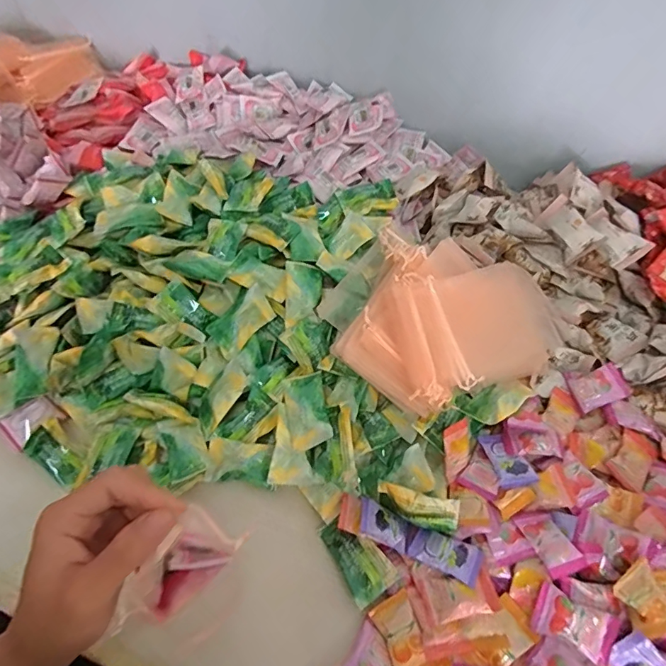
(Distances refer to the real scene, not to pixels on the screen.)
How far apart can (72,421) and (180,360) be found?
14.0 centimetres

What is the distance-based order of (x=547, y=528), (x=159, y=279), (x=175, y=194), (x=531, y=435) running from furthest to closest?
(x=175, y=194), (x=159, y=279), (x=531, y=435), (x=547, y=528)

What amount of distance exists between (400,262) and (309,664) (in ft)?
1.175

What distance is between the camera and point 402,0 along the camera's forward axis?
587 millimetres

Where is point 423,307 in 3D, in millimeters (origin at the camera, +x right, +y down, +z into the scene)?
(86, -24, 426)

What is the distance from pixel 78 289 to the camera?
0.458 metres

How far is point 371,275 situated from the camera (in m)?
0.491

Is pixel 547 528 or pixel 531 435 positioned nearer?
pixel 547 528

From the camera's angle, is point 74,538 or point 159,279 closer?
point 74,538

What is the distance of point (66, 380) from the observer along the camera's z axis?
45.7 cm

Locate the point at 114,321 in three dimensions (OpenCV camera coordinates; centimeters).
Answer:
(-21.4, -1.1, 44.0)

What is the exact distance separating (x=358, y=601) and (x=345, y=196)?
42.2 cm

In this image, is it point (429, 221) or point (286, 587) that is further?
point (429, 221)

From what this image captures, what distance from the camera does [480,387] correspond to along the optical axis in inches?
17.69

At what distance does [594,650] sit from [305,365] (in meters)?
0.312

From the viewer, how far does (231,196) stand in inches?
19.92

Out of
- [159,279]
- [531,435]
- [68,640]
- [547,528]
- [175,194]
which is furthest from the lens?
[175,194]

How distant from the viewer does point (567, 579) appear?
0.346 m

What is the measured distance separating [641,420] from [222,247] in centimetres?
44.4

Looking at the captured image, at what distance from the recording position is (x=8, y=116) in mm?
611

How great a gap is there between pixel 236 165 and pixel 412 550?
462 mm

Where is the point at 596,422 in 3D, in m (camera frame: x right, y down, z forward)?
(0.255, 0.087, 0.436)

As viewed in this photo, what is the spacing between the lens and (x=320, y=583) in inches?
15.03
